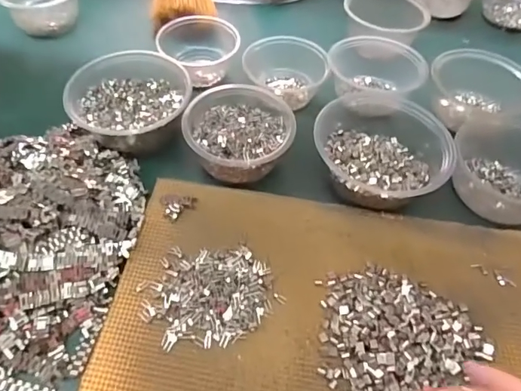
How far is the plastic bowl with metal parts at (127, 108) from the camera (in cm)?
51.7
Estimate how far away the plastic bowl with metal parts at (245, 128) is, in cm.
48.0
